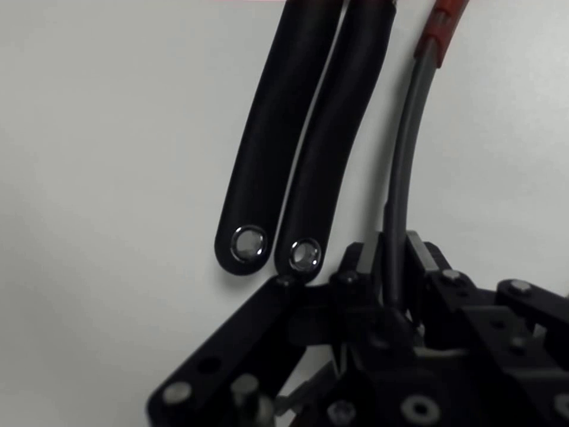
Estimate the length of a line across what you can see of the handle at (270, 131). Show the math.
True span ≈ 2.2 cm
Endpoints: (245, 124), (297, 140)
Apparent span = √((297 - 245)² + (140 - 124)²) = 54 px
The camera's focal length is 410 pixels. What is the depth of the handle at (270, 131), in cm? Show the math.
Distance = focal length × true span / apparent span = 410 × 2.2 / 54 = 16.7 cm
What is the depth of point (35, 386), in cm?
22.4
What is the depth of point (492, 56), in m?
0.177
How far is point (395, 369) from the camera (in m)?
0.081
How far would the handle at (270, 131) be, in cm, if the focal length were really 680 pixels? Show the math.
Distance = focal length × true span / apparent span = 680 × 2.2 / 54 = 27.7 cm
